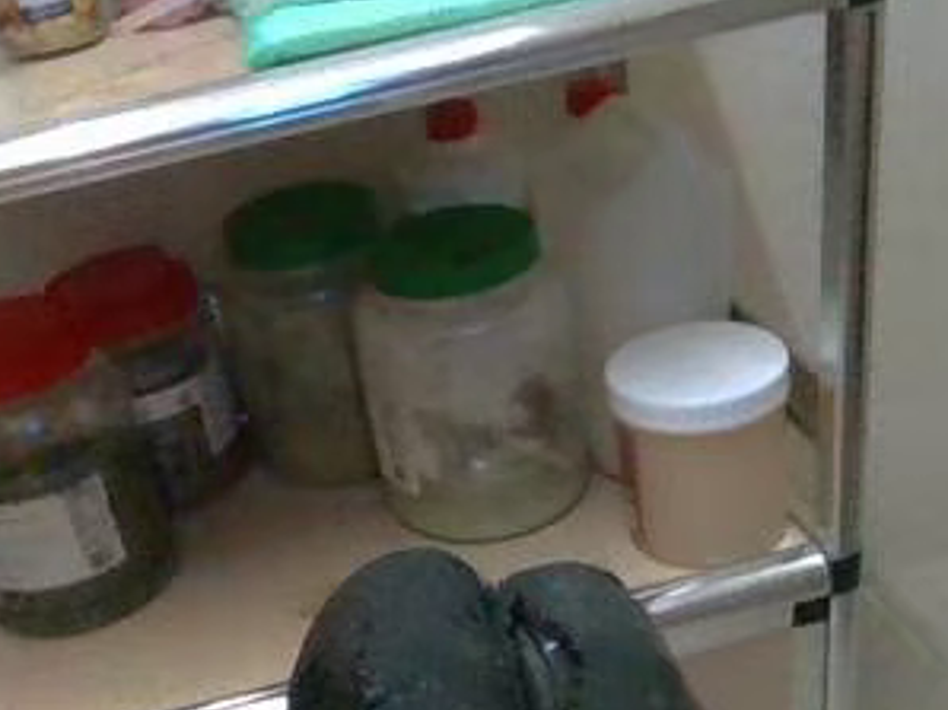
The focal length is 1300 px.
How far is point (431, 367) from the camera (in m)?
0.790
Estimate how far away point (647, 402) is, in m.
0.749
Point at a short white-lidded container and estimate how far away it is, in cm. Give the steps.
Pixel: (711, 437)
Opposite edges: (694, 322), (705, 567)
Span in pixels = √((705 - 694)² + (567 - 322)²) = 245 px
Real span ≈ 14.9 cm
Depth = focal length × real span / span in pixels = 1300 × 14.9 / 245 = 79.1 cm
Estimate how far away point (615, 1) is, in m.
0.597
